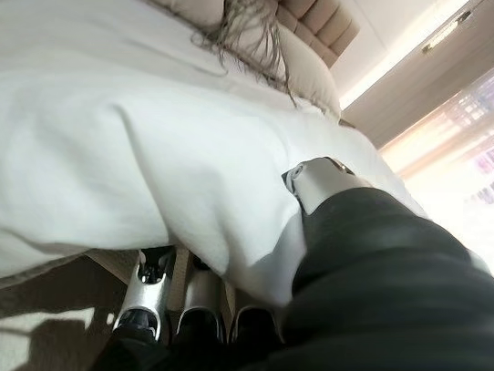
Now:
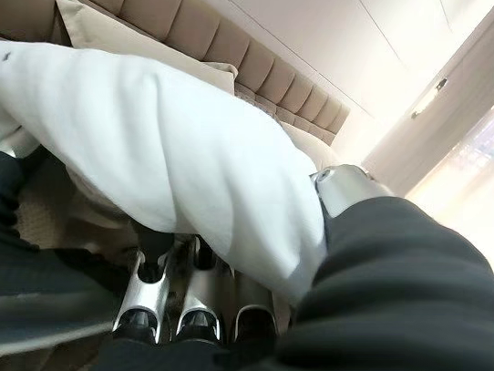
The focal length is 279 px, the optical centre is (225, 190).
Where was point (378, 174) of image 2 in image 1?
[372, 113]
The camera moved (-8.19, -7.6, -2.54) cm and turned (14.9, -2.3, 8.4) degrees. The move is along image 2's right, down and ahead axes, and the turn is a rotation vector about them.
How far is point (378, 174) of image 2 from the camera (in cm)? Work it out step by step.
Same point in image 1: (372, 113)
Lens distortion: small
Corrected for the turn = (372, 113) rotated by (-14.9, 2.3, -8.4) degrees = (372, 166)
Shift in y = 166 - 174 = -8 px, too small to triangulate
Estimated depth ≈ 282.2 cm
